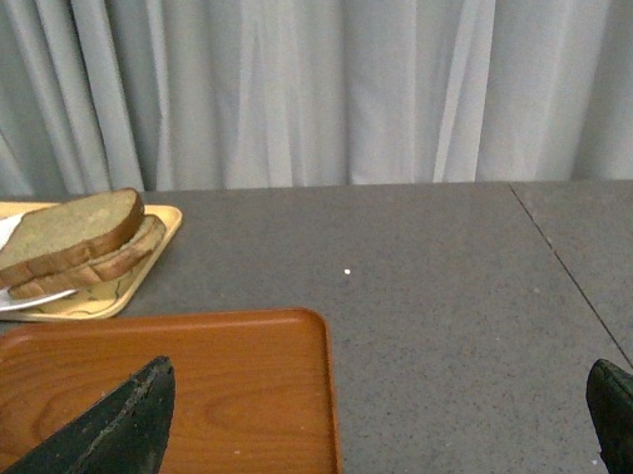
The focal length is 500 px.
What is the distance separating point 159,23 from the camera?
24.02 inches

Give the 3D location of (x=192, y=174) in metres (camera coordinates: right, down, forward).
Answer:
(-0.178, -0.089, 0.733)

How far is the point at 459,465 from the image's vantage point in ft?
1.103

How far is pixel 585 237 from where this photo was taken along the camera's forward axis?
587 millimetres

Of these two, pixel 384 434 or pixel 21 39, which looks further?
pixel 21 39

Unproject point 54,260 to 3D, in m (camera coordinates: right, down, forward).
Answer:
(-0.241, 0.022, 0.467)

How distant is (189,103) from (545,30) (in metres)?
0.456

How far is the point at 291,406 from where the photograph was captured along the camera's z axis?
0.385 meters

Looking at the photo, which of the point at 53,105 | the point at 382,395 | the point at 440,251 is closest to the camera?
the point at 382,395

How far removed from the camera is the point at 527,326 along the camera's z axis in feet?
1.495

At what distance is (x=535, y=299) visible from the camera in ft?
1.607

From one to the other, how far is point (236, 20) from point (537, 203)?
0.451 meters

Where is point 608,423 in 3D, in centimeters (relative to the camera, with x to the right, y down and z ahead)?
(5.4, 3.4, 8.8)

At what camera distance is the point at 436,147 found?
68.4 cm

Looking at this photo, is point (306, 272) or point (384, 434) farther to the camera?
point (306, 272)

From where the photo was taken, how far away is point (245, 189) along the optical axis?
73.3cm

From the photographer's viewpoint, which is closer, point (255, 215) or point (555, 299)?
point (555, 299)

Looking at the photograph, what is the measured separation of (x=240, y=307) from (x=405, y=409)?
0.198m

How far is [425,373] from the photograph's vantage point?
1.350ft

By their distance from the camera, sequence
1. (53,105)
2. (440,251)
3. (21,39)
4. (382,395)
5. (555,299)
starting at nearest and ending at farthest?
(382,395) < (555,299) < (440,251) < (21,39) < (53,105)

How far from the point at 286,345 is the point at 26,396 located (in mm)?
214

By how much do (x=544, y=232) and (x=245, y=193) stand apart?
0.406 meters

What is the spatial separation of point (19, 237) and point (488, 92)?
56.9 centimetres
